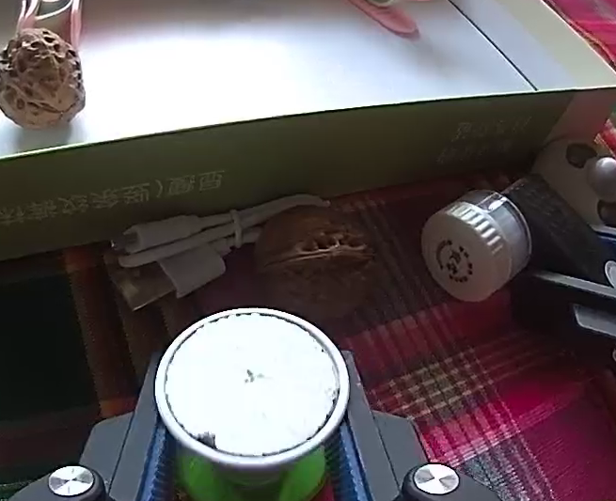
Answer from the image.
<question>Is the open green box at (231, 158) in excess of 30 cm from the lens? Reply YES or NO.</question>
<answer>NO.</answer>
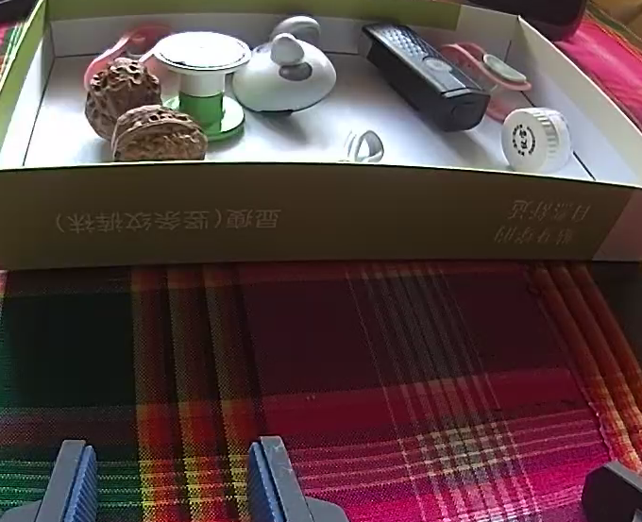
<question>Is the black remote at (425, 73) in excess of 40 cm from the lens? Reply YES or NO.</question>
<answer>NO.</answer>
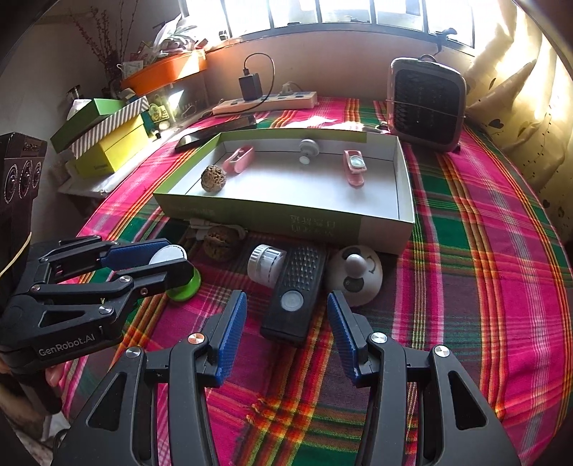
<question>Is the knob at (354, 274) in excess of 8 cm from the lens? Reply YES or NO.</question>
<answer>YES.</answer>
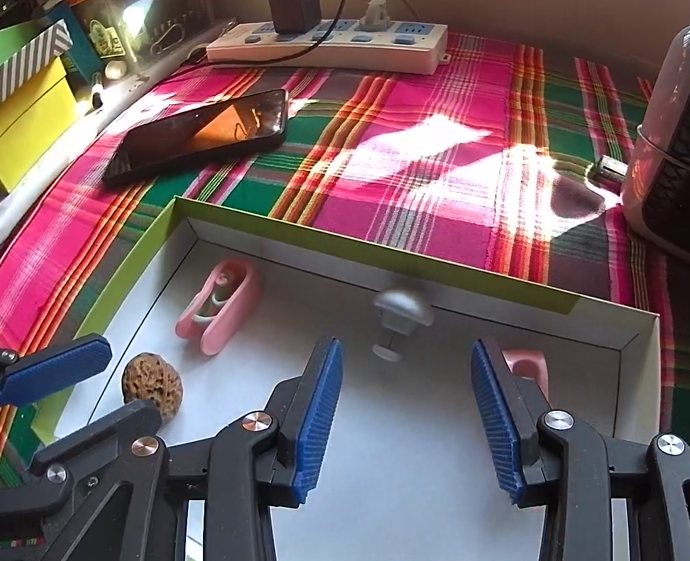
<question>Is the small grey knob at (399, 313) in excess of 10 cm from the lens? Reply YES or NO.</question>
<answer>YES.</answer>
